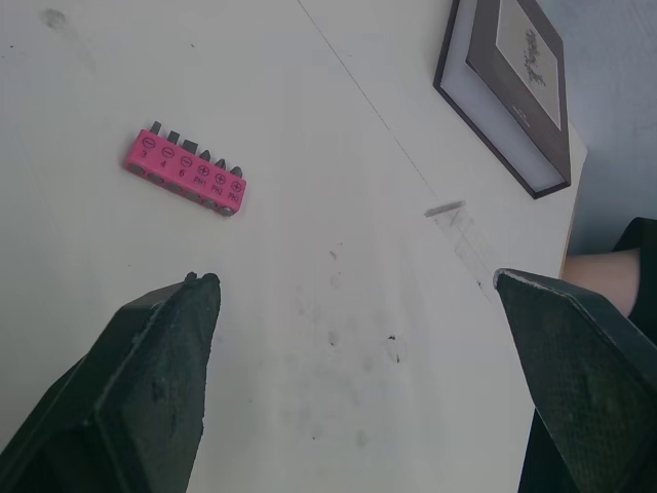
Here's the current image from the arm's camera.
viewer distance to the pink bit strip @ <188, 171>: 159 millimeters
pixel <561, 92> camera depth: 465 millimeters
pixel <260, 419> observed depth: 149 millimeters
